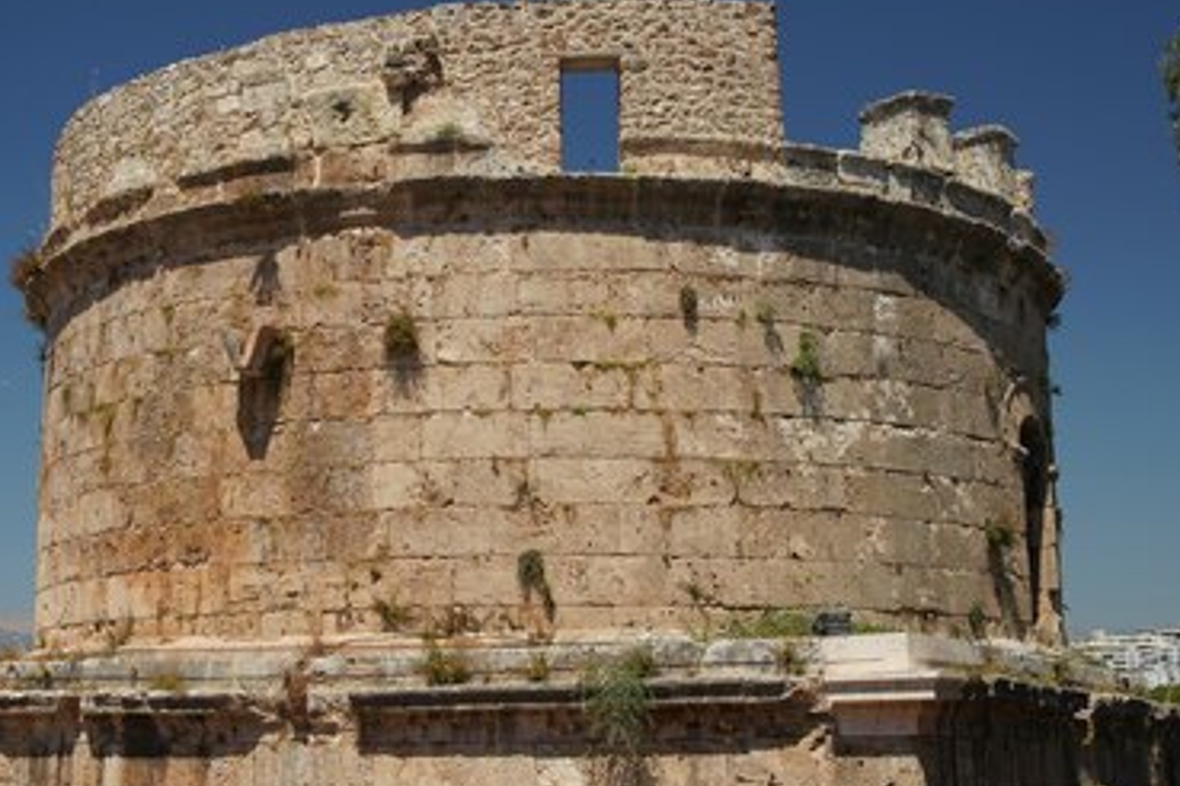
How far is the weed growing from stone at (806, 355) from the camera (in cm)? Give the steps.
Edges: (803, 331), (813, 386)
Physical size ≈ 36.4 cm
Size in the image = sqrt((813 - 803)^2 + (386 - 331)^2) = 56 px
Focal length ≈ 1650 px
Distance = focal length * physical size / size in the image = 1650 * 36.4 / 56 = 1072.5 cm
